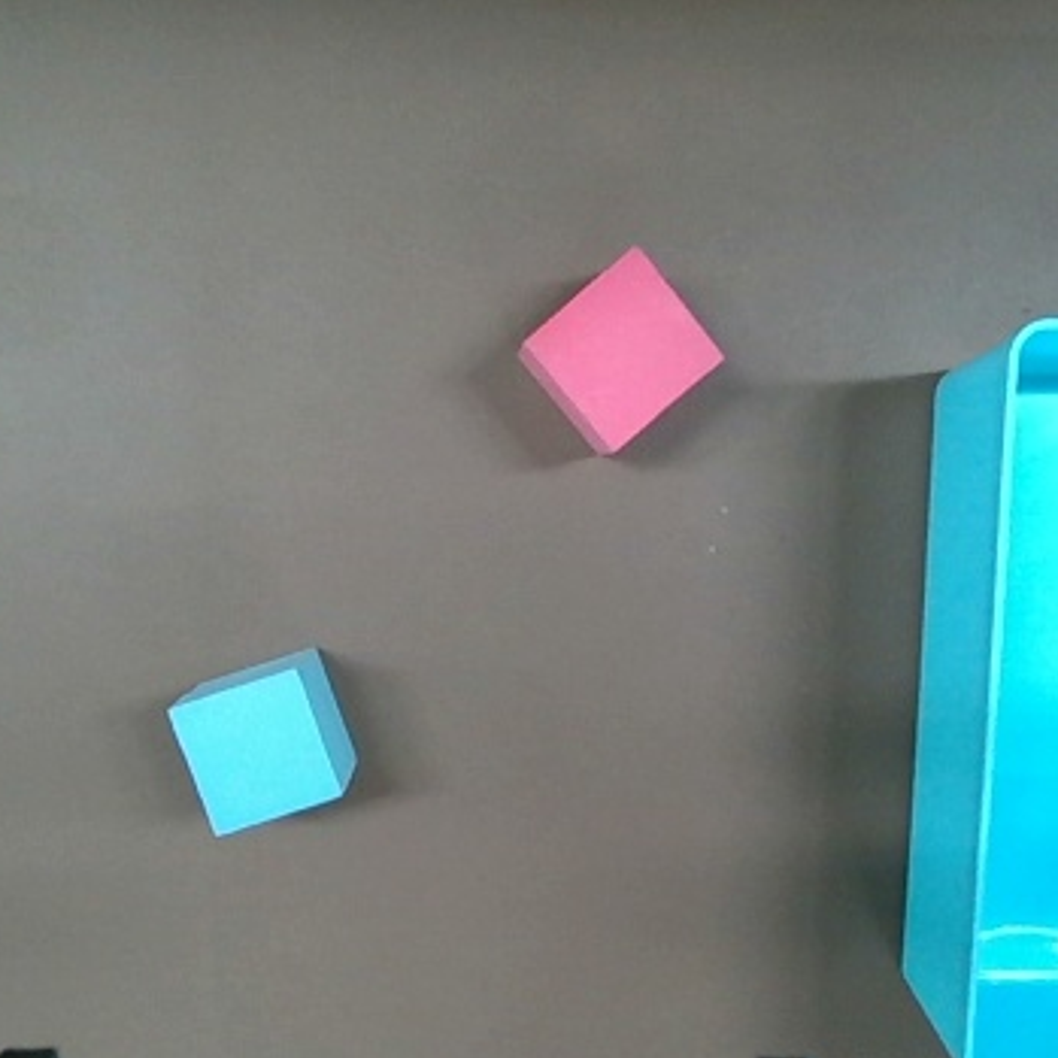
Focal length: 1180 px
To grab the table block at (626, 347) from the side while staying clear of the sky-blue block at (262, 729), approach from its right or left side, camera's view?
right
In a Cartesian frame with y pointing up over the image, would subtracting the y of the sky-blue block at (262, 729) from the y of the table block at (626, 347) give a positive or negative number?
positive
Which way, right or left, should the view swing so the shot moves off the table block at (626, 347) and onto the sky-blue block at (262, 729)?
left
